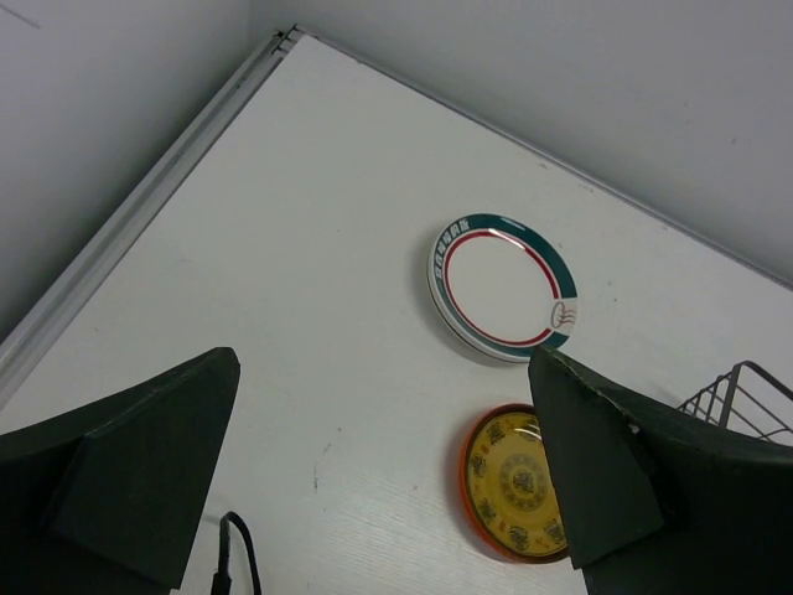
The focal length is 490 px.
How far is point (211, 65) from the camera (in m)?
0.704
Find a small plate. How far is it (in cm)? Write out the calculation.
Pixel: (502, 288)
Opposite edges: (444, 229), (559, 345)
Size in the image = √((559 − 444)² + (345 − 229)²) = 163 px
Actual size ≈ 19.2 cm
Distance = focal length × actual size / size in the image = 490 × 19.2 / 163 = 57.7 cm
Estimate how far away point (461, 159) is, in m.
0.682
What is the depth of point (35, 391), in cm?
39.4
